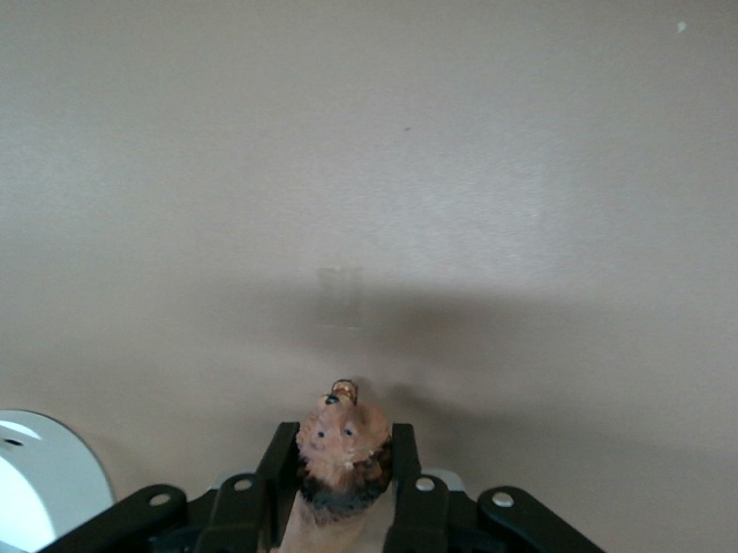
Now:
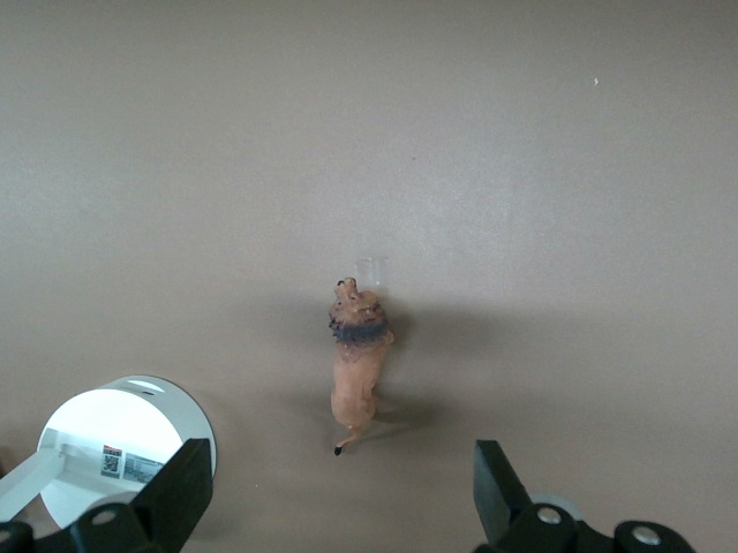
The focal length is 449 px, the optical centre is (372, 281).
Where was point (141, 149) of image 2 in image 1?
[28, 96]
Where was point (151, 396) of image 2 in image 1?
[17, 449]
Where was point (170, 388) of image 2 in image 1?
[51, 432]
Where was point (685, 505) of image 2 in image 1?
out of view
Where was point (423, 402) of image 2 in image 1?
hidden
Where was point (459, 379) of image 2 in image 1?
[454, 446]
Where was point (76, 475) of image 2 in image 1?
out of view
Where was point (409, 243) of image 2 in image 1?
[395, 250]
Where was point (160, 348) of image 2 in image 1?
[46, 374]
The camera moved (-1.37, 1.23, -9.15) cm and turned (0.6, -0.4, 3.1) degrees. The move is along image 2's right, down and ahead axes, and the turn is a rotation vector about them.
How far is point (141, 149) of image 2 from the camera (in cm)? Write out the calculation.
Match in image 1: (28, 96)
Lens distortion: small
Corrected for the turn = (28, 96) rotated by (-0.6, 0.4, -3.1) degrees = (25, 121)
Shift in x = 25 − 141 = -116 px
Pixels from centre = 25 − 372 = -347 px
Depth = (focal length × move right − pixels from centre × move ahead) / shift = (449 × (-1.37) − (-347) × (-9.15)) / (-116) = (-615.13 − 3175.05) / (-116) = -3790.18 / (-116) = 32.7 cm
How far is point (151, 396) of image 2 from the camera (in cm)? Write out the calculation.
Match in image 1: (17, 449)
Lens distortion: small
Corrected for the turn = (17, 449) rotated by (-0.6, 0.4, -3.1) degrees = (30, 472)
Shift in x = 30 − 151 = -121 px
Pixels from centre = 30 − 372 = -342 px
Depth = (focal length × move right − pixels from centre × move ahead) / shift = (449 × (-1.37) − (-342) × (-9.15)) / (-121) = (-615.13 − 3129.3) / (-121) = -3744.43 / (-121) = 30.9 cm
